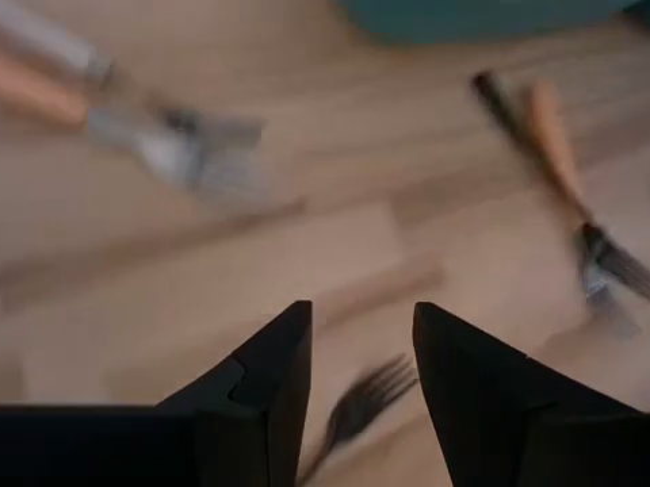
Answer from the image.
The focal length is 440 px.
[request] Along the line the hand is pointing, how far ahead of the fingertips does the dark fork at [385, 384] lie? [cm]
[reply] 12.1
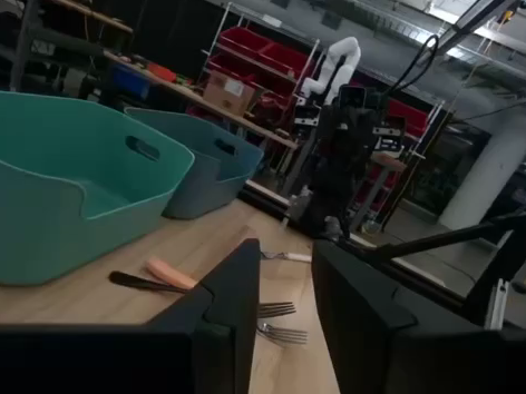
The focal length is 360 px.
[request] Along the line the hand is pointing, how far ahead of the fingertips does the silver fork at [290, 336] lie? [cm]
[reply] 24.4
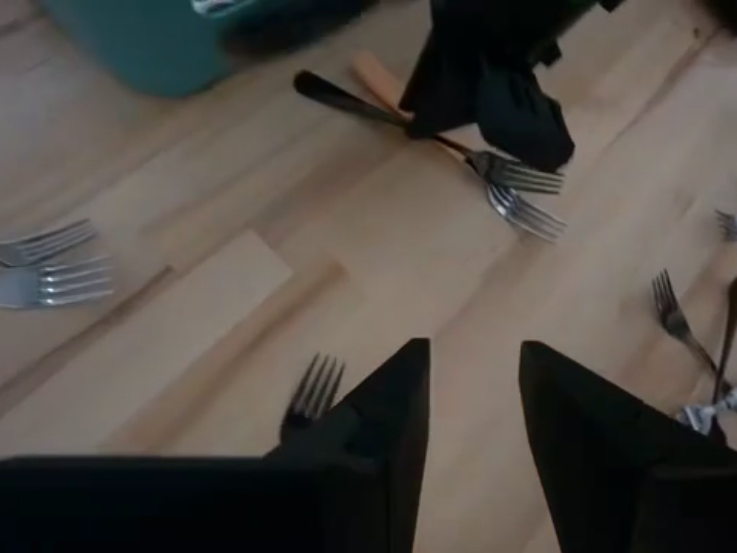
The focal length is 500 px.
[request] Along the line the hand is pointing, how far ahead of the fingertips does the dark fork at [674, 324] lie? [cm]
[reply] 27.5
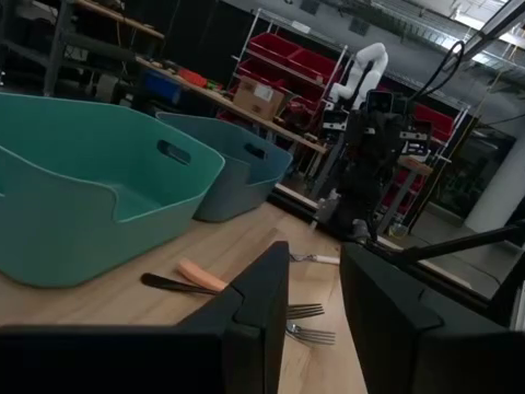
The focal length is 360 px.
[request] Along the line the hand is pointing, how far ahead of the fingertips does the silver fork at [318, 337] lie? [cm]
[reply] 24.4
